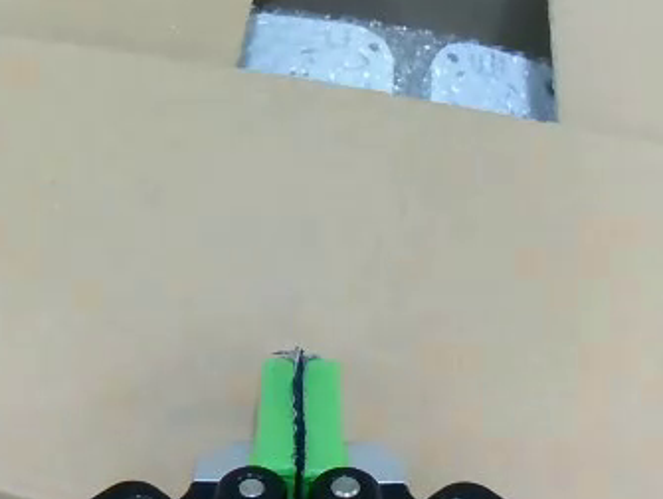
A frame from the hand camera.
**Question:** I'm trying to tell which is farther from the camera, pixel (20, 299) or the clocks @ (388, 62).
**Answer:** the clocks @ (388, 62)

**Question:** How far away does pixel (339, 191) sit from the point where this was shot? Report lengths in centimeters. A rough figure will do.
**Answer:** roughly 17 cm

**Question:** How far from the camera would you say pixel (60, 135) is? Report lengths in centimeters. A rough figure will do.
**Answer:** roughly 17 cm

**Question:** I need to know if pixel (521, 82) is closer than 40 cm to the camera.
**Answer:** yes

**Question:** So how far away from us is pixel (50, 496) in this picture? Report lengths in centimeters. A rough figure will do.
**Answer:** roughly 14 cm

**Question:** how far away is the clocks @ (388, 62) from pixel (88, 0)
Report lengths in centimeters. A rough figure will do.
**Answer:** roughly 11 cm

